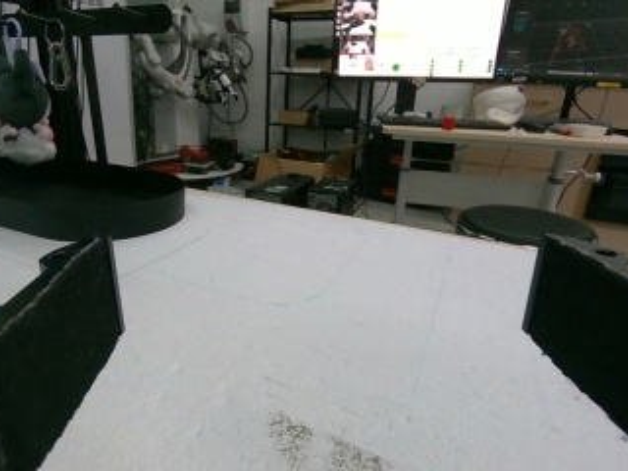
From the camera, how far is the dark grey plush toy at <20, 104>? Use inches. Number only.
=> 17.2
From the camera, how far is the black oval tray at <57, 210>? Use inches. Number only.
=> 13.0
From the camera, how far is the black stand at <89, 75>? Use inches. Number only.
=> 17.2
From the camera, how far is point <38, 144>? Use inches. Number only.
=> 18.0
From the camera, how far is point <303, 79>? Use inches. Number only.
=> 127.2
